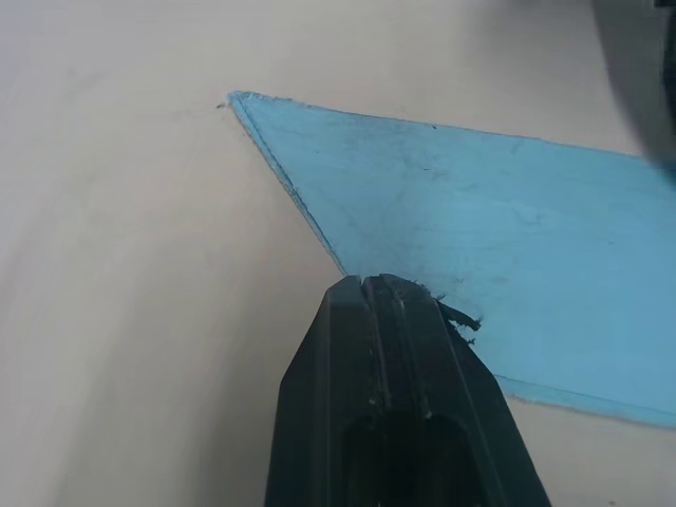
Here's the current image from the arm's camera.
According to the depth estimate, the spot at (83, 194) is 11.7 centimetres from the camera.
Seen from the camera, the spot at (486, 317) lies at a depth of 9.5 centimetres.
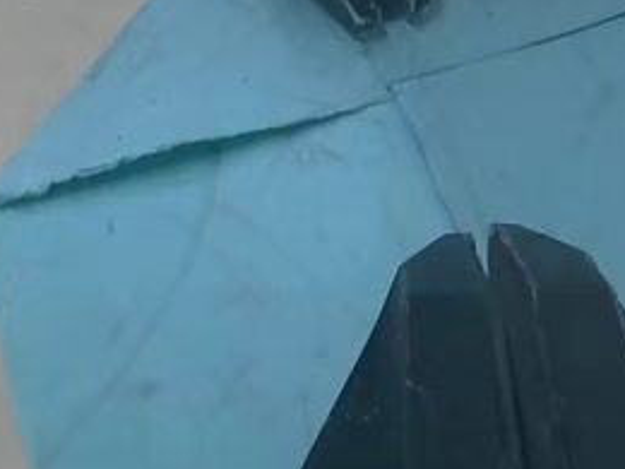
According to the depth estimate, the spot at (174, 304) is 10.2 centimetres from the camera.
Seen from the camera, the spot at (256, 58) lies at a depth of 11.9 centimetres.
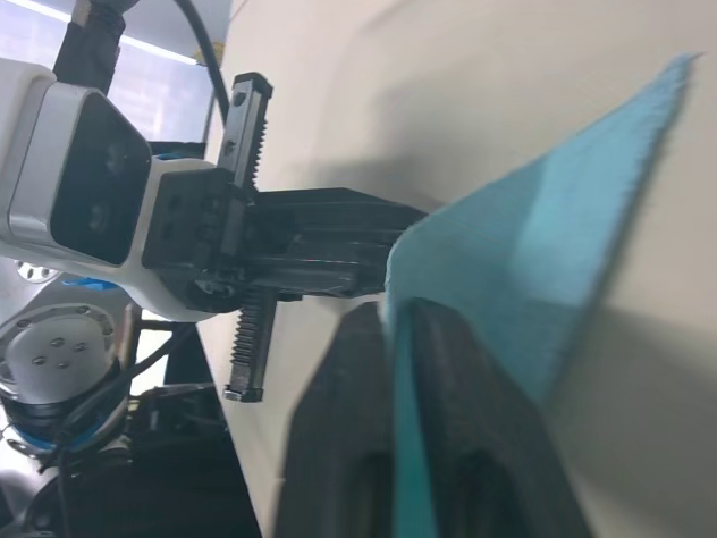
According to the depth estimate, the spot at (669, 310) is 7.8 centimetres from the camera.
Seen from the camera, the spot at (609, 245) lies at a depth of 8.7 centimetres.
